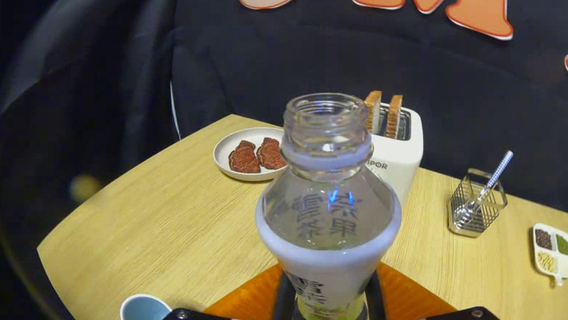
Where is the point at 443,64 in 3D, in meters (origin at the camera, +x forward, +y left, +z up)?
(0.361, -0.305, 0.228)

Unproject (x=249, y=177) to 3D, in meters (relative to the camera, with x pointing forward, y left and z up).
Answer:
(0.459, 0.067, -0.039)

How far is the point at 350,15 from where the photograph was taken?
42.5 centimetres

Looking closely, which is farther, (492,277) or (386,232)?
(492,277)

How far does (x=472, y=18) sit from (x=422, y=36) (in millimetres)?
124

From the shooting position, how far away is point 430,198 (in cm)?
39.9

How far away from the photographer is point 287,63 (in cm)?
60.0

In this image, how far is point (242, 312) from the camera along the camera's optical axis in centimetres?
8.6

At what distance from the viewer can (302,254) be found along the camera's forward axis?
7.7 centimetres

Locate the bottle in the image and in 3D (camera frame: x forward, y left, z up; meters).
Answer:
[328,216], at (0.077, -0.015, -0.022)

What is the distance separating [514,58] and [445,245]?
0.442 meters

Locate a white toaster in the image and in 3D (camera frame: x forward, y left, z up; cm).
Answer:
[401, 151], at (25.2, -13.6, 1.2)

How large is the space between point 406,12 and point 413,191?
435mm

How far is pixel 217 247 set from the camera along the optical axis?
33.6 cm

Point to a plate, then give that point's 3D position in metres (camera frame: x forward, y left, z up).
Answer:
(223,154), at (0.543, 0.143, 0.015)

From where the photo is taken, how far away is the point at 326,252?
7.5 centimetres

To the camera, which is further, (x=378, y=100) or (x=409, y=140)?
(x=378, y=100)

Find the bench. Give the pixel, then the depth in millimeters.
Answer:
(166,231), 364 millimeters

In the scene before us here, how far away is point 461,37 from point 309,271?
511 mm

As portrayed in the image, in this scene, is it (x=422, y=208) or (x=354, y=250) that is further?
(x=422, y=208)

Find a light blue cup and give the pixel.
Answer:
[143, 314]

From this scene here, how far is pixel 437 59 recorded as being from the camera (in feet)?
1.192

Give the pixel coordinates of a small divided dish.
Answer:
(555, 251)
